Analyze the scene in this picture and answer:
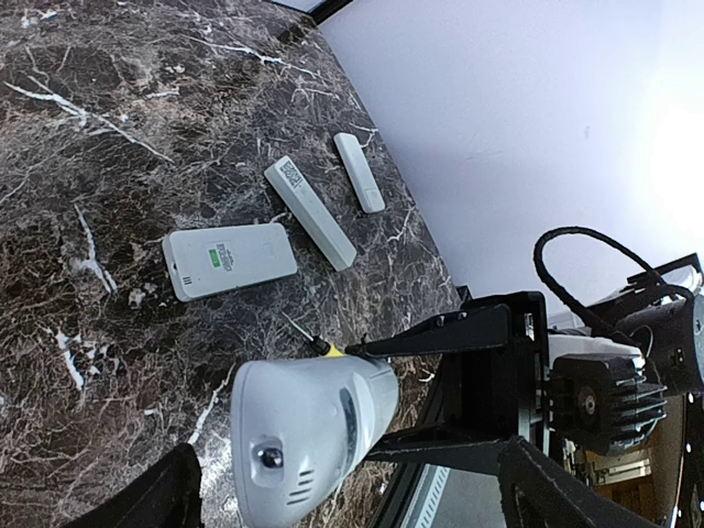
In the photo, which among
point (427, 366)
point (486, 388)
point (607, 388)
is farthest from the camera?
point (427, 366)

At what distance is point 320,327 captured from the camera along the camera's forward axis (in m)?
0.403

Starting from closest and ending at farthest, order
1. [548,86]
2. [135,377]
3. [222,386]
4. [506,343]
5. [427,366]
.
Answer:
1. [506,343]
2. [135,377]
3. [222,386]
4. [427,366]
5. [548,86]

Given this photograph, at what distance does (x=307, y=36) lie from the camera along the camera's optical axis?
626 mm

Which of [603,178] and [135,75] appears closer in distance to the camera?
[135,75]

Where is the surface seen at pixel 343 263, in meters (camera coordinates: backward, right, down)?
(-0.445, 0.001, -0.002)

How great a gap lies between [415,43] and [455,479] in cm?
83.6

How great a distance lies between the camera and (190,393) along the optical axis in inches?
10.10

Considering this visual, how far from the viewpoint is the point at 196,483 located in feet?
0.277

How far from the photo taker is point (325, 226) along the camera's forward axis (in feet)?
1.415

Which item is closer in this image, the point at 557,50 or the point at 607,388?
the point at 607,388

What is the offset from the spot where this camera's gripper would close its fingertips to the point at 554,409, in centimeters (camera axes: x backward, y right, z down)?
(-4.4, 8.8, 0.8)

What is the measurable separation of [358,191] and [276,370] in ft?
1.598

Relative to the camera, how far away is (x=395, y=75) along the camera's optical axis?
2.430ft

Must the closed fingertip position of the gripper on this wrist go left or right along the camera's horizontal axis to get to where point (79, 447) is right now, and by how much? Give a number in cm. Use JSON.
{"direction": "left", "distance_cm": 16.6}

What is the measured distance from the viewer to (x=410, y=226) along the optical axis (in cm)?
69.5

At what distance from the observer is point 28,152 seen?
0.197m

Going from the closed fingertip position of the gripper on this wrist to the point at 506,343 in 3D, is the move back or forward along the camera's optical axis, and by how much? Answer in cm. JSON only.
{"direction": "forward", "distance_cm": 7.7}

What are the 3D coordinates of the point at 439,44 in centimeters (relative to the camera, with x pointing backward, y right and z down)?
(-67.7, 20.1, -46.0)

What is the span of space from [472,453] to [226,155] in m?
0.344

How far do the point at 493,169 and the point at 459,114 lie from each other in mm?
135

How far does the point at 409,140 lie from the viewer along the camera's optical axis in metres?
0.783

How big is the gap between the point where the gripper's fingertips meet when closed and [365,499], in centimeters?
33.9

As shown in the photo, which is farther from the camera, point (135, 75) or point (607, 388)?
point (135, 75)

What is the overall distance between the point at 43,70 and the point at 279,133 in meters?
0.294

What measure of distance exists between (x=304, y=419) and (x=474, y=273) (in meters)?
0.806

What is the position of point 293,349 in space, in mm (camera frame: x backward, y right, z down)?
(-359, -48, 81)
